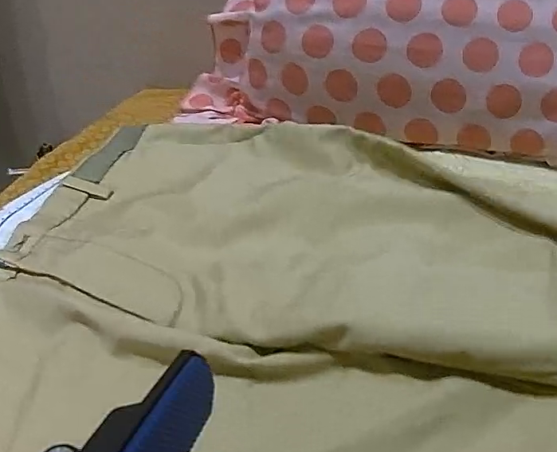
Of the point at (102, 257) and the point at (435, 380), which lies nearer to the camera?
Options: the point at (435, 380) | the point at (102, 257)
the point at (435, 380)
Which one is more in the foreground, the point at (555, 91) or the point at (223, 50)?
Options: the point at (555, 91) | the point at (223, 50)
the point at (555, 91)
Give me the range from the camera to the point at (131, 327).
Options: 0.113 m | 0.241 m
0.241 m
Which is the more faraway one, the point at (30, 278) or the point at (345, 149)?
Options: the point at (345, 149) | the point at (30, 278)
the point at (345, 149)
